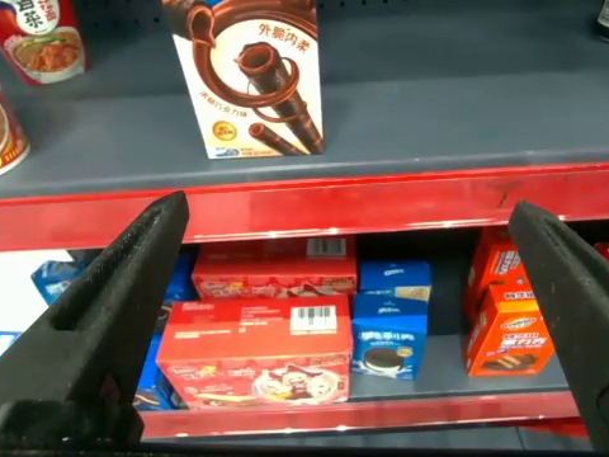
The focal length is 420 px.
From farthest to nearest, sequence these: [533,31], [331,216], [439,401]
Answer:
1. [439,401]
2. [533,31]
3. [331,216]

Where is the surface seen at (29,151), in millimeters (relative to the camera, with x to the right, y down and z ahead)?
(-221, -62, 338)

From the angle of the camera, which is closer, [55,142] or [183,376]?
[55,142]

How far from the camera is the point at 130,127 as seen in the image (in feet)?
1.153

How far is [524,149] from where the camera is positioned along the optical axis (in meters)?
0.293

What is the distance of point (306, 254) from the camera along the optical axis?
584mm

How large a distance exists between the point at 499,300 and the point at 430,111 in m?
0.273

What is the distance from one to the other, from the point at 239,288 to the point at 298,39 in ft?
1.306

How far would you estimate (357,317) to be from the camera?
527 mm

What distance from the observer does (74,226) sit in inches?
12.15

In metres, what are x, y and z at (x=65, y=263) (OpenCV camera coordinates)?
(-0.376, 0.055, 0.660)

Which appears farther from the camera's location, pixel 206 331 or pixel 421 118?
pixel 206 331

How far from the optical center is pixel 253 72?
0.261 meters

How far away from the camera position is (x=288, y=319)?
1.693ft

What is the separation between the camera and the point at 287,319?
516 millimetres

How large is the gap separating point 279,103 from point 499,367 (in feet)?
1.644

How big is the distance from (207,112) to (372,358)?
0.415 meters

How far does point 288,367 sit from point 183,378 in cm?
13.7

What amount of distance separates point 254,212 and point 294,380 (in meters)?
0.309

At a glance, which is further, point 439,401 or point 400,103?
point 439,401

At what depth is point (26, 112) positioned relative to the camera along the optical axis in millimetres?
384

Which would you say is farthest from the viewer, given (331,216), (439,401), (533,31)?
(439,401)

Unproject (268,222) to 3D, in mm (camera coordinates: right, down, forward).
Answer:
(-25, -4, 302)
